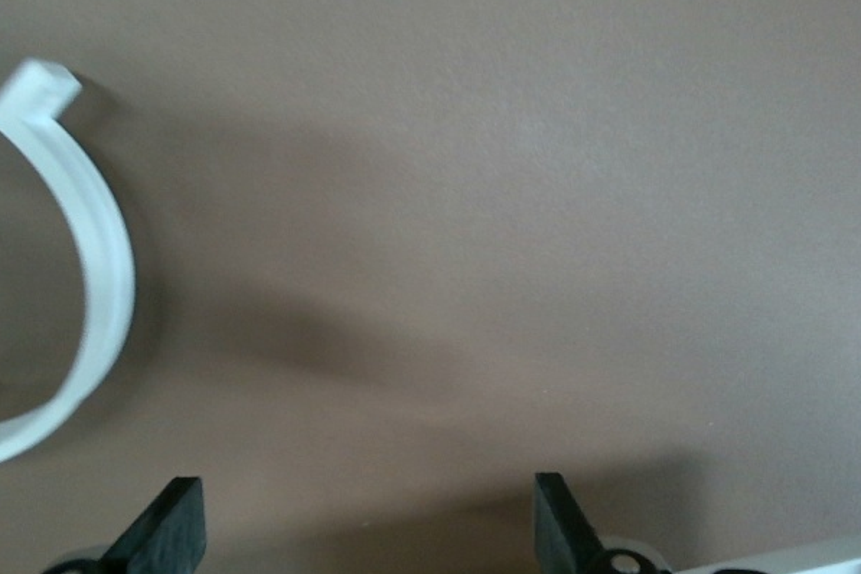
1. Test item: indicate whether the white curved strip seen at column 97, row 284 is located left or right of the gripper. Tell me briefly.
The white curved strip seen at column 97, row 284? left.
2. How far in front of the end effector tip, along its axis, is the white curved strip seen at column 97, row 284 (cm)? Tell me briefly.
The white curved strip seen at column 97, row 284: 4.6cm.
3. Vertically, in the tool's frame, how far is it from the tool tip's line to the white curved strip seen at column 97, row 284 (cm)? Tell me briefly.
Should be 5.5cm up.
